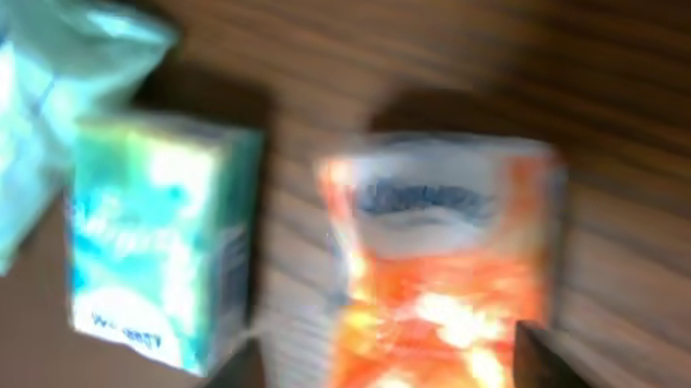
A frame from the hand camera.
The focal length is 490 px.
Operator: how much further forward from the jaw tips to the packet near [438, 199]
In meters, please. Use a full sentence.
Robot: Along where the gripper points, the separation between its tips and the packet near [438, 199] is 0.027 m.
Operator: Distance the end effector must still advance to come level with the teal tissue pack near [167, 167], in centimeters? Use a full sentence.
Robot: Moving straight along its axis, the tool tip reaches the level of the teal tissue pack near [167, 167] after 5.1 cm.
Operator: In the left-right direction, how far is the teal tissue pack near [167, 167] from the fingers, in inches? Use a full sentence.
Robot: The left-right offset of the teal tissue pack near [167, 167] with respect to the end effector is 2.2 in to the left.
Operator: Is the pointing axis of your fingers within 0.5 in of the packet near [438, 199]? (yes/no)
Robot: no
